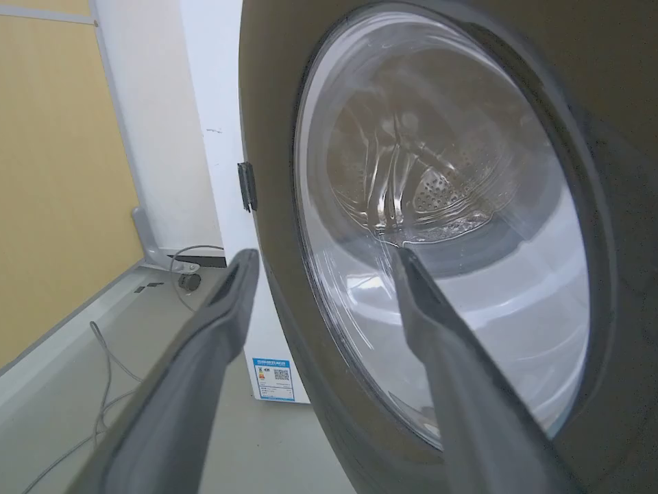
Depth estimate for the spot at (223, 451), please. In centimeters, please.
Its depth is about 61.1 cm.
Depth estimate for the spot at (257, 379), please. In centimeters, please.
Its depth is about 64.0 cm.
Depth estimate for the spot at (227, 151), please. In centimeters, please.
Its depth is about 42.9 cm.
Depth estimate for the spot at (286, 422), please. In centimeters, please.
Its depth is about 65.1 cm.
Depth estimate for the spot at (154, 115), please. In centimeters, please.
Its depth is about 95.9 cm.
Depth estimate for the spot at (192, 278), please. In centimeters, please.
Its depth is about 108.7 cm.
